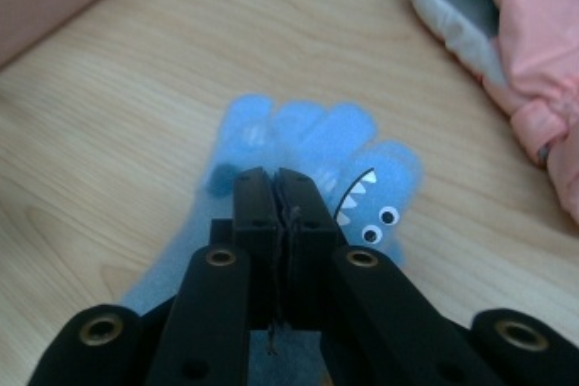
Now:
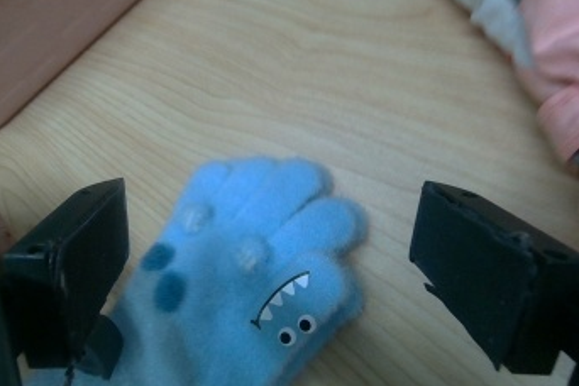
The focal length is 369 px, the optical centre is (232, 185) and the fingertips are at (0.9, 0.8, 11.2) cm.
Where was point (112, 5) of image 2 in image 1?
out of view
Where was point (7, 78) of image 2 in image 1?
out of view
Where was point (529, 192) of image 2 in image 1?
[505, 175]
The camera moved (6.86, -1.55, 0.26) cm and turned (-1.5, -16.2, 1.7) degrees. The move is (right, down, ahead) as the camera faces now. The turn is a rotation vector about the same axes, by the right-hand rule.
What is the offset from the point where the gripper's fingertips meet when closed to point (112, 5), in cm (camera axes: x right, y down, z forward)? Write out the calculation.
Same point in image 1: out of view, so can't triangulate
Depth ≈ 29.8 cm
Right of the camera = (x - centre x) · depth / focal length = (112 - 232) · 29.8 / 369 = -9.7 cm
Down from the camera = (y - centre y) · depth / focal length = (5 - 185) · 29.8 / 369 = -14.5 cm
From the fingertips = (right, down, depth) - fingertips = (-9.7, -14.5, 29.8) - (0.9, 0.8, 11.2) = (-10.6, -15.3, 18.6) cm
Between the fingers? no
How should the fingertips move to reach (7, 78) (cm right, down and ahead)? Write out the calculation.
Same point in image 1: out of view, so can't triangulate
Depth ≈ 26.9 cm
Right of the camera ≈ -16.6 cm
Down from the camera ≈ -7.9 cm
From the fingertips = (right, down, depth) - fingertips = (-16.6, -7.9, 26.9) - (0.9, 0.8, 11.2) = (-17.5, -8.7, 15.7) cm
Between the fingers? no
